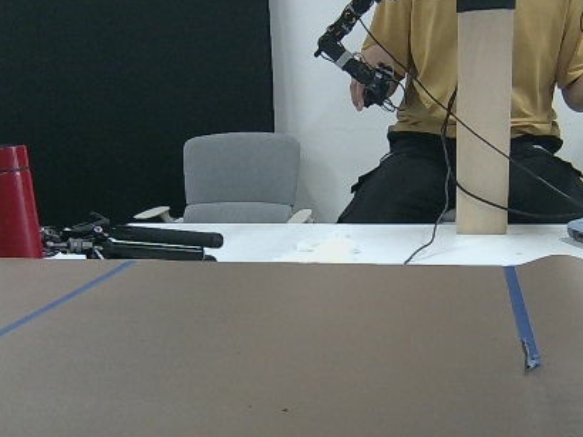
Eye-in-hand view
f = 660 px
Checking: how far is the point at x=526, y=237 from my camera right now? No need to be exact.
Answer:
118 centimetres.
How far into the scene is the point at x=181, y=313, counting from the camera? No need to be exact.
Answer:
55 centimetres.
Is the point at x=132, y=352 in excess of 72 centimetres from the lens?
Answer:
No.
